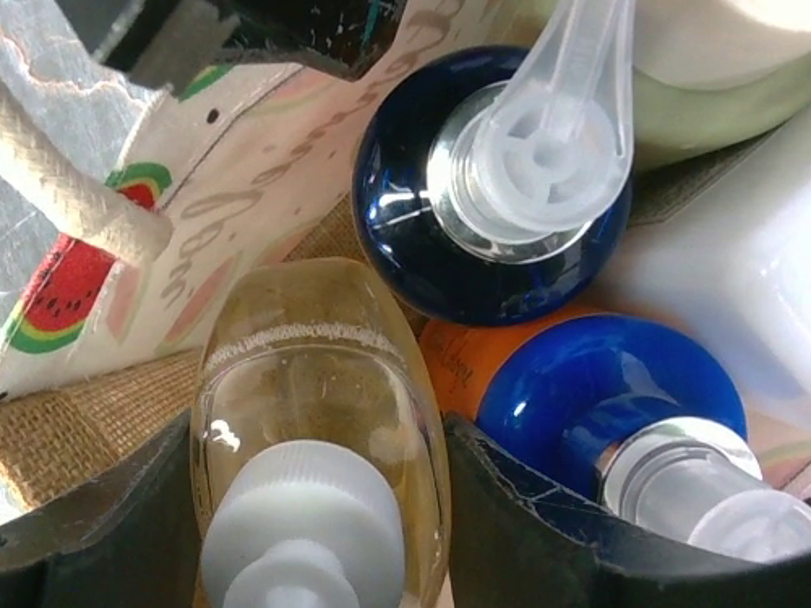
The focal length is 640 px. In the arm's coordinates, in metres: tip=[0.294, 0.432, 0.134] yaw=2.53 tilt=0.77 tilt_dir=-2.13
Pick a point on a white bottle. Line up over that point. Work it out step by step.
White bottle: pixel (732, 260)
Spot straight below the gripper: (322, 431)
Error right in the picture ≈ 0.072 m
Error up in the picture ≈ 0.038 m
Picture right, in the arm's axes = (cos(yaw), sin(yaw)) = (cos(2.53), sin(2.53)) = (-0.819, 0.574)
Picture up, in the arm's axes = (-sin(yaw), cos(yaw)) = (-0.574, -0.819)
Move = error right · picture right + error up · picture up = 0.072 · (-0.819, 0.574) + 0.038 · (-0.574, -0.819) = (-0.081, 0.010) m
New position = tip + move = (0.294, 0.432) + (-0.081, 0.010) = (0.213, 0.442) m
Distance to move = √((-0.081)² + 0.010²) = 0.082 m
Already lined up (within 0.02 m)? 0.082 ≥ 0.02, so no
